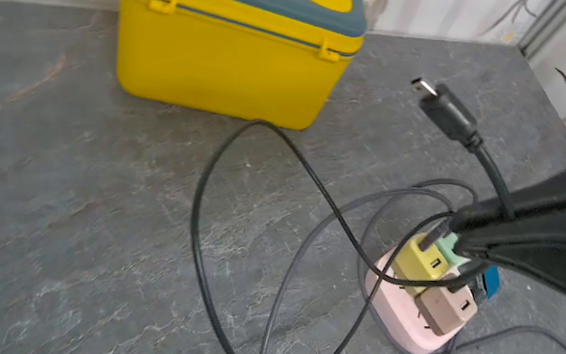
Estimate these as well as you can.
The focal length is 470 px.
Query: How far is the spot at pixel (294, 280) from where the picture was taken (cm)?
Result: It's about 45.3 cm away.
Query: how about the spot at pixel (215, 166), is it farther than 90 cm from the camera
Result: no
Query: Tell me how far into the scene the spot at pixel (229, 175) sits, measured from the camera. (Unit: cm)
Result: Approximately 48.7 cm.
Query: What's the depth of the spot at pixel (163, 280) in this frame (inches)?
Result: The camera is 16.4 in from the spot at pixel (163, 280).
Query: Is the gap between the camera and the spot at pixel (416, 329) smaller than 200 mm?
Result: no
